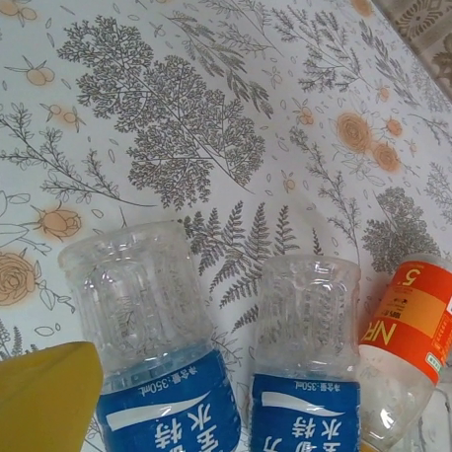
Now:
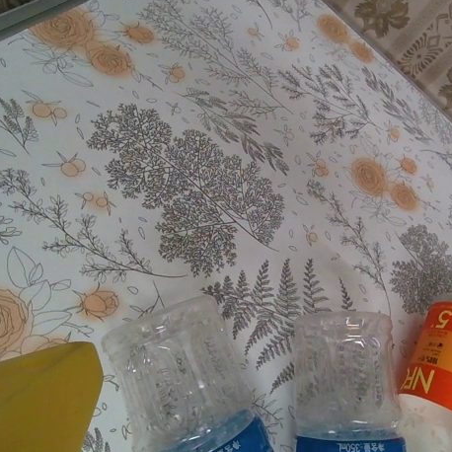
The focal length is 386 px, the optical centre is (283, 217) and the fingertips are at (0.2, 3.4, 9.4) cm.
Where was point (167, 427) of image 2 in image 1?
[122, 347]
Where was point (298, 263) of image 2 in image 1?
[273, 209]
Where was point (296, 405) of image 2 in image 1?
[257, 346]
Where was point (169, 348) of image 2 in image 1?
[131, 270]
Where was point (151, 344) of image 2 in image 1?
[112, 262]
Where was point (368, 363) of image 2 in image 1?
[333, 309]
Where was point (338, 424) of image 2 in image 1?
[296, 364]
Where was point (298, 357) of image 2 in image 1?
[263, 301]
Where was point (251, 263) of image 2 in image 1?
[224, 202]
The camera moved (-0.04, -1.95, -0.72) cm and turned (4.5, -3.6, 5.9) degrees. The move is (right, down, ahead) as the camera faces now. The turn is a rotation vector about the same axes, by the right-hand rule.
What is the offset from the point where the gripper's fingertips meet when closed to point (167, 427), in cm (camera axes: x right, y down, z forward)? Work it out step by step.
Match in image 1: (122, 347)
Lens distortion: small
Corrected for the turn = (122, 347) rotated by (-4.5, 3.6, -5.9) degrees = (161, 393)
Shift in y = 393 − 427 = -34 px
Pixels from centre = 393 − 217 = 176 px
Depth = (focal length × move down − pixels from centre × move ahead) / shift = (386 × (-1.95) − 176 × (-0.72)) / (-34) = (-752.7 − (-126.72)) / (-34) = -625.98 / (-34) = 18.4 cm
Right of the camera = (x − centre x) × depth / focal length = (167 − 283) × 18.4 / 386 = -5.5 cm
Down from the camera = (y − centre y) × depth / focal length = (427 − 217) × 18.4 / 386 = 10.0 cm
Offset = (right, down, depth) − fingertips = (-5.5, 10.0, 18.4) − (0.2, 3.4, 9.4) = (-5.7, 6.6, 9.0) cm
If I closed now, would that point be between the fingertips? no
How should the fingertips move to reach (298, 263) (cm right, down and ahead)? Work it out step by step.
Match in image 1: (273, 209)
Lens distortion: small
Corrected for the turn = (273, 209) rotated by (-4.5, 3.6, -5.9) degrees = (298, 239)
Shift in y = 239 − 263 = -24 px
Pixels from centre = 239 − 217 = 22 px
Depth = (focal length × move down − pixels from centre × move ahead) / shift = (386 × (-1.95) − 22 × (-0.72)) / (-24) = (-752.7 − (-15.84)) / (-24) = -736.86 / (-24) = 30.7 cm
Right of the camera = (x − centre x) × depth / focal length = (298 − 283) × 30.7 / 386 = 1.2 cm
Down from the camera = (y − centre y) × depth / focal length = (263 − 217) × 30.7 / 386 = 3.7 cm
Offset = (right, down, depth) − fingertips = (1.2, 3.7, 30.7) − (0.2, 3.4, 9.4) = (1.0, 0.3, 21.3) cm
If I closed now, would that point be between the fingertips? no
